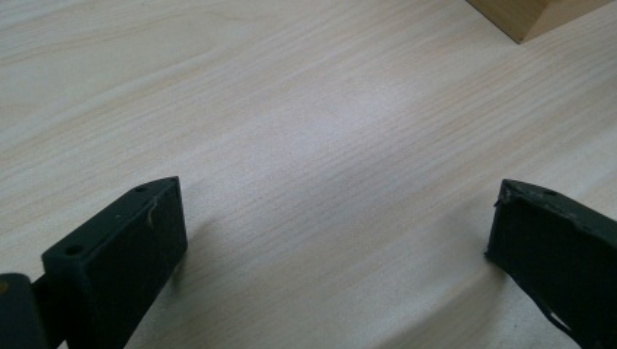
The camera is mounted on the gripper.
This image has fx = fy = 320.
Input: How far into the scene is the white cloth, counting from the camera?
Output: can't see any white cloth
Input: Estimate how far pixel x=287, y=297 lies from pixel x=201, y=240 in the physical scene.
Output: 33 mm
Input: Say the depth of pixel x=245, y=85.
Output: 126 mm
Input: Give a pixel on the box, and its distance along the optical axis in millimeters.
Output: x=528, y=16, 124 mm
